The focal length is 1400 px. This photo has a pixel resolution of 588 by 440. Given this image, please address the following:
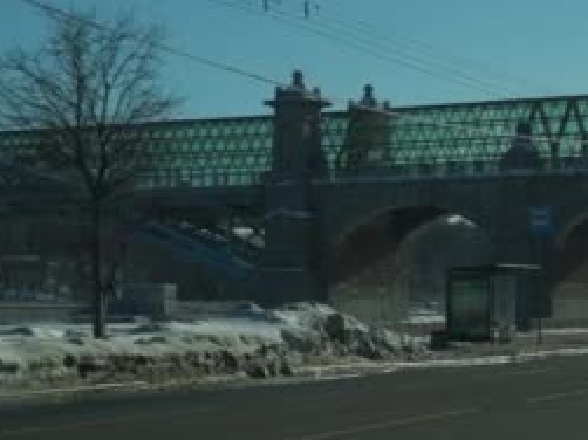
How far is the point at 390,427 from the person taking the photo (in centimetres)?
1591

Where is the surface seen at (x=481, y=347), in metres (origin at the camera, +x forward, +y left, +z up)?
(40.78, -5.48, -3.73)

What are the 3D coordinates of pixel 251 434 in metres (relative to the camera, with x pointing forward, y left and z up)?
(15.30, 0.46, -2.35)

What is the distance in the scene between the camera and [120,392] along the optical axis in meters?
23.5

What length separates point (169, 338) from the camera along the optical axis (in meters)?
27.1

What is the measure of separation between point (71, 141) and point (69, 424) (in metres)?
18.1

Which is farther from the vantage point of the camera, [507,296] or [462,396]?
[507,296]

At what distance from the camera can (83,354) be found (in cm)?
2453

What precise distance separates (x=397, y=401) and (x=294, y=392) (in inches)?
140

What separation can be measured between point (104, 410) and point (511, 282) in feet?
84.7

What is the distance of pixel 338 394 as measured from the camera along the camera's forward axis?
22426 mm

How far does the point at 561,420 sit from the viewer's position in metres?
16.7

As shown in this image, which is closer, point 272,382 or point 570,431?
point 570,431

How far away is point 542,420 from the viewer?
54.8 feet

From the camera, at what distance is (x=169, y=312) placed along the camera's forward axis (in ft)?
180

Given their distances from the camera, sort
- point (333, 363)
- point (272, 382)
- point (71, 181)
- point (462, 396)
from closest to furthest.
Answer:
point (462, 396) < point (272, 382) < point (333, 363) < point (71, 181)

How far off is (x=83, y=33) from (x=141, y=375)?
1111 cm

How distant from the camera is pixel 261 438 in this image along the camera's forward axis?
48.3ft

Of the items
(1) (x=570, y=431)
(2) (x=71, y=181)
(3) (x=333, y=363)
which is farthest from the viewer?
(2) (x=71, y=181)

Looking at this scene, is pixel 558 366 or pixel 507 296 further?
pixel 507 296

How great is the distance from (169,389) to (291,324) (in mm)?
8541

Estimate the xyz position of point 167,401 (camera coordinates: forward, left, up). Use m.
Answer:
(21.24, 1.92, -2.76)

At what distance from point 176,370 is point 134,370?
1.14m
